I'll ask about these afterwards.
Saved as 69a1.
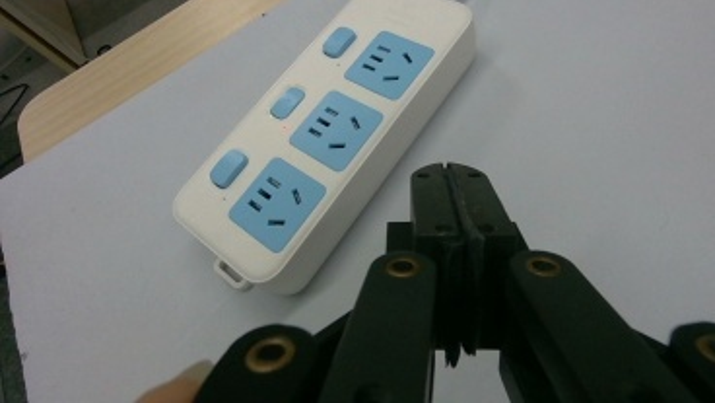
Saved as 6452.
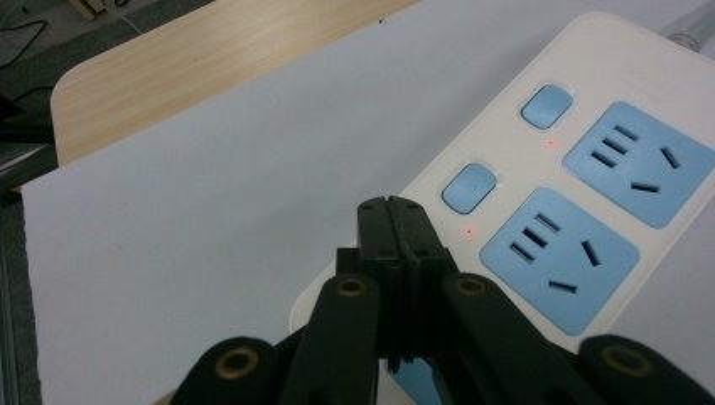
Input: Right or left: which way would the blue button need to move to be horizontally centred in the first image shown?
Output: right
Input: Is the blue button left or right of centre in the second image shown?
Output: right
